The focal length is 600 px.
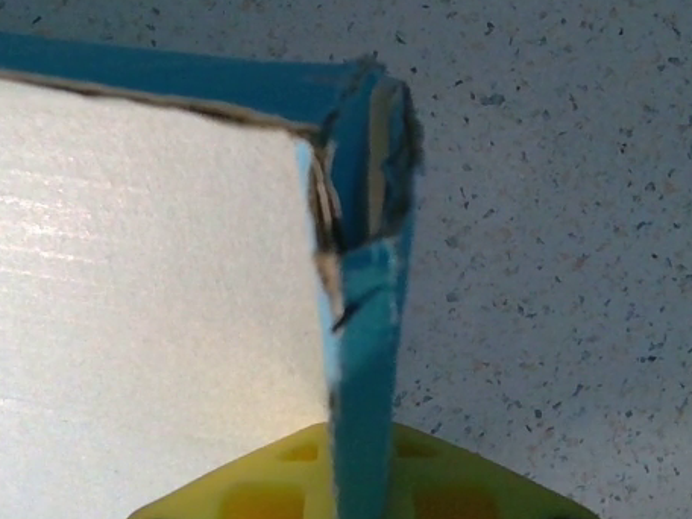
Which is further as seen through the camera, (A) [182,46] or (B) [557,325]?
(B) [557,325]

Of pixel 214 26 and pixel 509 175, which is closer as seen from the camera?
pixel 214 26

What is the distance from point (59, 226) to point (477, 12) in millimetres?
129

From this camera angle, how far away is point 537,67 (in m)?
0.176

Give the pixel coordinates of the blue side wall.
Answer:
(372, 336)

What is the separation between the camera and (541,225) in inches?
7.30

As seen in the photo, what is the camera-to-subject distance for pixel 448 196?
0.179 m

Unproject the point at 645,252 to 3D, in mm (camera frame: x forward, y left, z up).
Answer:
(193, -98, 2)

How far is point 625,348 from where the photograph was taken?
198mm

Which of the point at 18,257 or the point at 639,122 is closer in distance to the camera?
the point at 18,257

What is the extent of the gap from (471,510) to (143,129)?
11.5cm

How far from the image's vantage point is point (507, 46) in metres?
0.174

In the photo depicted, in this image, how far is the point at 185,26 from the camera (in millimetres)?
159

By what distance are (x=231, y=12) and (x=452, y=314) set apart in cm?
11.0

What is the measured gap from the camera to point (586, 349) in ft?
0.642

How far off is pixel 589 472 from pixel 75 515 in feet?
0.538

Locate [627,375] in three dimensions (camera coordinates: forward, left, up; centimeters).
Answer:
(20.0, -9.5, -3.9)

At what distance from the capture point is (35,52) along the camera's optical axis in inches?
5.89
